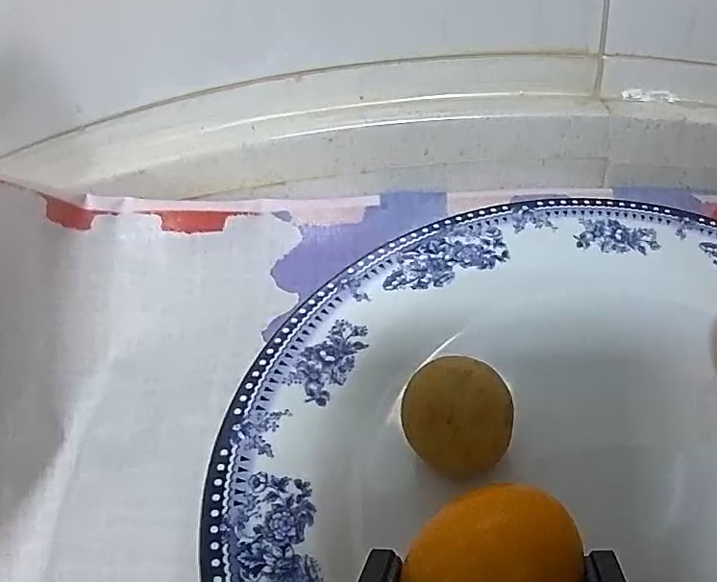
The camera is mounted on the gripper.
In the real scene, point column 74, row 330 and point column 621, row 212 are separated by 19.9cm, point to point.
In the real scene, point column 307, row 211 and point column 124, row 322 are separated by 7.8cm, point to point.
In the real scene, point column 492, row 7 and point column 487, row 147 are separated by 5.3cm, point to point.
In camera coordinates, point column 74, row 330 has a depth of 19.5cm.
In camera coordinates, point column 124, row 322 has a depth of 20.5cm.
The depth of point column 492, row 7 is 18.7cm.
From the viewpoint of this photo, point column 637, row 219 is 19.4cm away.
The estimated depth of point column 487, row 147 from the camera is 20.8cm.
